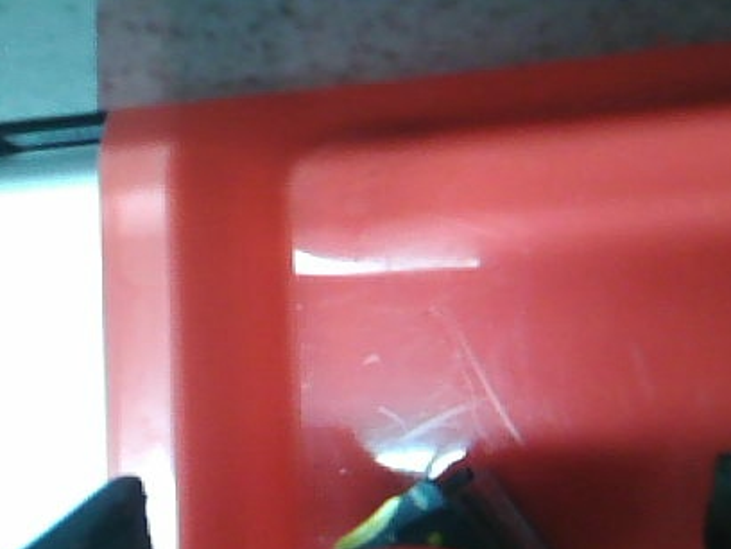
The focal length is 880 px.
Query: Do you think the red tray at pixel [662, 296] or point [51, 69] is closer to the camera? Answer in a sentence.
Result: Out of the red tray at pixel [662, 296] and point [51, 69], closest to the camera is point [51, 69].
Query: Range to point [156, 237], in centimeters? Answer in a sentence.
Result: Point [156, 237] has a depth from the camera of 14.2cm.
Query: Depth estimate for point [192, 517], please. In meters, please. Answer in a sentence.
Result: From the lens, point [192, 517] is about 0.139m away.
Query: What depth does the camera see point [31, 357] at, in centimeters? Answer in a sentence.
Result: From where the picture was taken, point [31, 357] is about 17.6cm away.
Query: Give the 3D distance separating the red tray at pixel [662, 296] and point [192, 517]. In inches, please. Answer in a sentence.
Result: The distance from the red tray at pixel [662, 296] to point [192, 517] is 3.4in.
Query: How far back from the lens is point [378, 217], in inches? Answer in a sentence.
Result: In camera coordinates, point [378, 217] has a depth of 6.4in.
